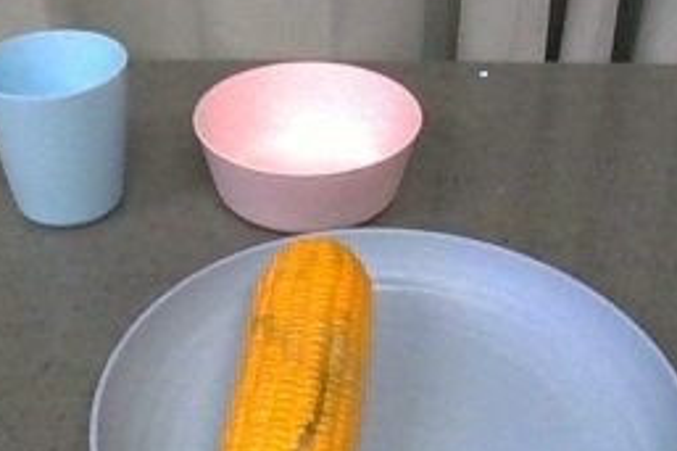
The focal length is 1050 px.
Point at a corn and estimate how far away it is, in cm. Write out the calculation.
Pixel: (296, 407)
Edges: (229, 407), (359, 429)
Size in pixels = sqrt((359 - 229)^2 + (429 - 407)^2) = 132 px
Physical size ≈ 4.7 cm
Distance = focal length * physical size / size in pixels = 1050 * 4.7 / 132 = 37.4 cm
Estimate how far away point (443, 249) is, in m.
0.485
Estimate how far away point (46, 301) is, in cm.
50.4
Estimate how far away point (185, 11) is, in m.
0.735
